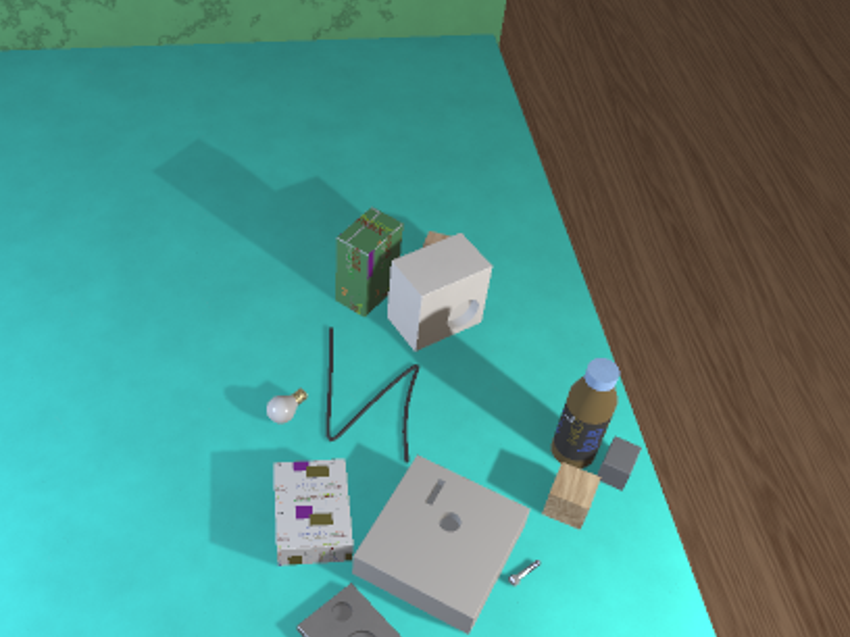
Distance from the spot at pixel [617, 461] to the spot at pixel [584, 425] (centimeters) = 6 centimeters
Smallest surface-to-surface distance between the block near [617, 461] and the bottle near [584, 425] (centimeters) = 1 centimeter
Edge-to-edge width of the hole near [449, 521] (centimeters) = 2 centimeters
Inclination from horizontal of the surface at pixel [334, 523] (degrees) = 0 deg
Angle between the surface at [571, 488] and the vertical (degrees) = 89 deg
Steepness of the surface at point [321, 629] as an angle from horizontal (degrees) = 0 deg
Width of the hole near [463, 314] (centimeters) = 4 centimeters
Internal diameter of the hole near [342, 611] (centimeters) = 2 centimeters
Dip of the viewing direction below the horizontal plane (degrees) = 48 deg
